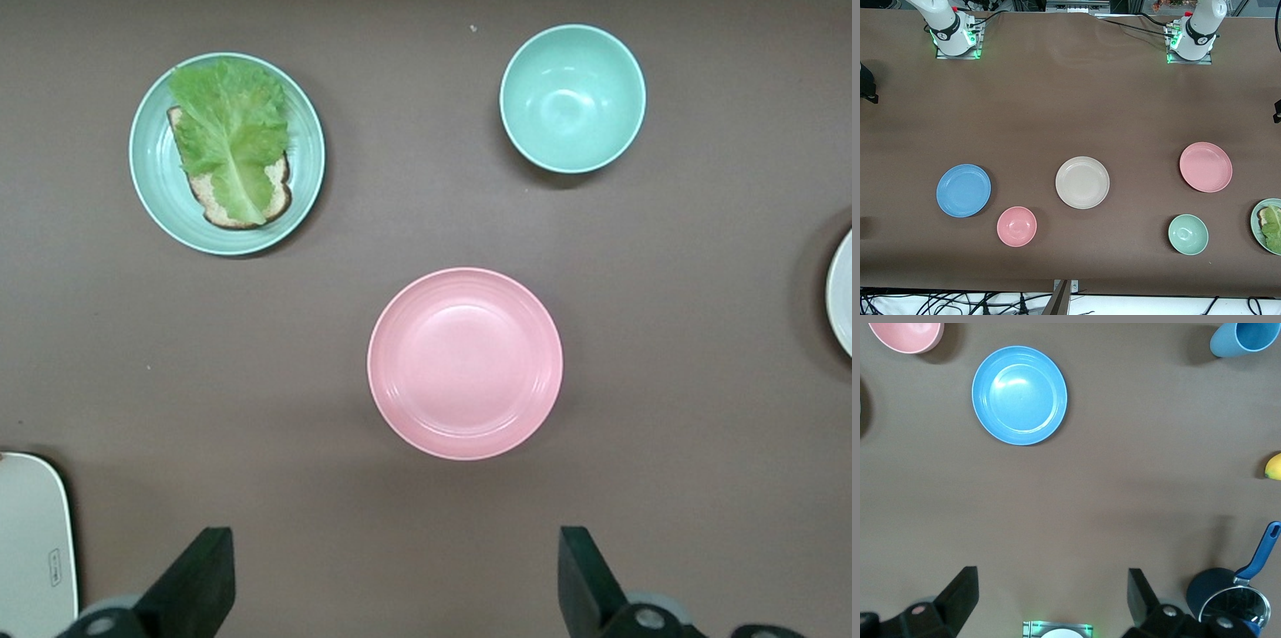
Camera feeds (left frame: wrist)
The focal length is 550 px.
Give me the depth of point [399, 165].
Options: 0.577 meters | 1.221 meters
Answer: 0.577 meters
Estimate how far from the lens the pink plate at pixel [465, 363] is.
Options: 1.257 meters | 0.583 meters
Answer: 0.583 meters
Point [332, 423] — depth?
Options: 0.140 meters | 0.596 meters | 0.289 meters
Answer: 0.596 meters
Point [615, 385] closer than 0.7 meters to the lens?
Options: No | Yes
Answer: Yes
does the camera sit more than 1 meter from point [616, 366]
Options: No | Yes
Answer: No
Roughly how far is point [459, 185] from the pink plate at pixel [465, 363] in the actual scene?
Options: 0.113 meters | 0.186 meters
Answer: 0.186 meters
